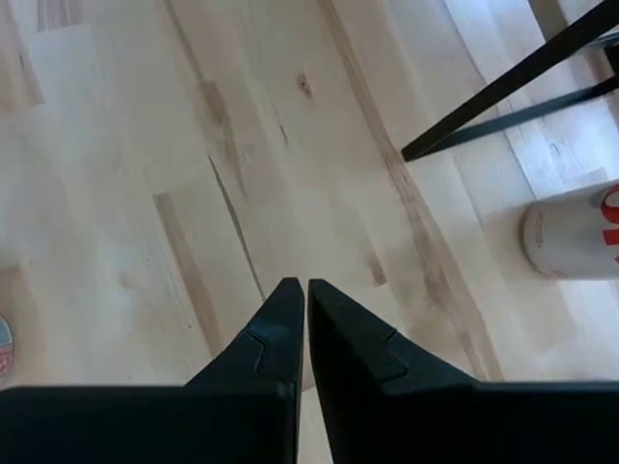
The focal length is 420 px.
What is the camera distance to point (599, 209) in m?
0.273

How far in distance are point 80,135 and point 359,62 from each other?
20.6 centimetres

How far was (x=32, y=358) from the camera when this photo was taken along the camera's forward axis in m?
0.234

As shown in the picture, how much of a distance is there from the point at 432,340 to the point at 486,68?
22.2 cm

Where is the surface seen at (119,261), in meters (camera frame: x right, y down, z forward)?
(-0.120, 0.018, 0.255)

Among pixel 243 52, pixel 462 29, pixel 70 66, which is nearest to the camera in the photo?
pixel 70 66

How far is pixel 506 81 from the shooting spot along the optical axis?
21.1cm

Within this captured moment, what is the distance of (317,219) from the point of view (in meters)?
0.294

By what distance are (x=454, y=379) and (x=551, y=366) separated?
319mm

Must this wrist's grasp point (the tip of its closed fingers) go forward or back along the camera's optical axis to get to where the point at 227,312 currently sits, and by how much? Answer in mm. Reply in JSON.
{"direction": "forward", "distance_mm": 159}

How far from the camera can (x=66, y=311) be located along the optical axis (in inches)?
9.56

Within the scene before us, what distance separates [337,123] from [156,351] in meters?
0.199

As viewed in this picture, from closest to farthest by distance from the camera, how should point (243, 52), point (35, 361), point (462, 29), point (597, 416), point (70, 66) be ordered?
point (597, 416), point (35, 361), point (70, 66), point (243, 52), point (462, 29)

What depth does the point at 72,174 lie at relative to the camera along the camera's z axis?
0.254 meters

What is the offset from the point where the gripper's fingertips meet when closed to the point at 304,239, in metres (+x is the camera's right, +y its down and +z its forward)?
(-0.005, -0.013, 0.180)

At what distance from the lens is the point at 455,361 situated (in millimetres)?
307

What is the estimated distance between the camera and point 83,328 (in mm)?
244

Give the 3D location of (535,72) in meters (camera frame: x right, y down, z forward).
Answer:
(0.102, -0.072, 0.197)

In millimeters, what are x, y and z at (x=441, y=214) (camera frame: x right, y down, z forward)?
(97, -13, 321)

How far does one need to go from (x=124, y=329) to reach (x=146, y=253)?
4.9cm

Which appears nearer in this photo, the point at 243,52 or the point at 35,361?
the point at 35,361

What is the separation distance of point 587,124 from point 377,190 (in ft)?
0.666

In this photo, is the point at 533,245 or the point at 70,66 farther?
the point at 533,245

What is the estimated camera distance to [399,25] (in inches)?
13.12

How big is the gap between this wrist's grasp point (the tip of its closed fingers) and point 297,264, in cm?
17.6

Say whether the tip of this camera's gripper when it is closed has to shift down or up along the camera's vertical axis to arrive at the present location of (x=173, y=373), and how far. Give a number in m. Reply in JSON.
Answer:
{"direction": "down", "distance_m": 0.071}

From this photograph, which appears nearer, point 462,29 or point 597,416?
point 597,416
